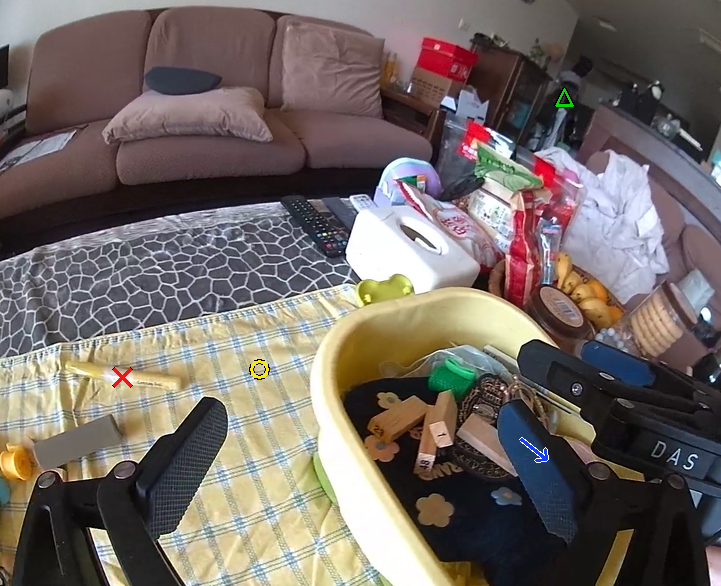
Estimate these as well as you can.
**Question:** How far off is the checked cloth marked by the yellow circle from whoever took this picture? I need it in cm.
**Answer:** Approximately 33.4 cm

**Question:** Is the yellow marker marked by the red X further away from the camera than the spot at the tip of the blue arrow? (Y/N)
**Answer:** Y

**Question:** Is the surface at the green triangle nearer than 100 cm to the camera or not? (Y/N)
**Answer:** N

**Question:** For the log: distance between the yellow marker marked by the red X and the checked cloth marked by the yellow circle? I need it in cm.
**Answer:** Approximately 15.3 cm

